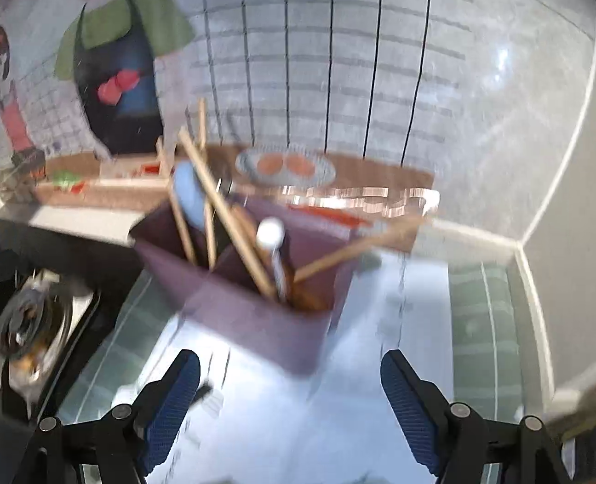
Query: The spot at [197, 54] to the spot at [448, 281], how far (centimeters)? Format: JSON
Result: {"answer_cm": 38.5}
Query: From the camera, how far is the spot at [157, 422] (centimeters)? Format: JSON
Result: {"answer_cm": 6.1}
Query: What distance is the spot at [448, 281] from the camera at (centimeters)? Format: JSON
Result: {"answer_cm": 31.1}
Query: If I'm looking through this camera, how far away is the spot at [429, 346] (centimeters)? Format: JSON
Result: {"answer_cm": 25.2}
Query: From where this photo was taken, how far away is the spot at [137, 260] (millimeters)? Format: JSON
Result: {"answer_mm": 332}
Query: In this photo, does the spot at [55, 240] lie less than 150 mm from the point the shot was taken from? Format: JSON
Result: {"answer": false}
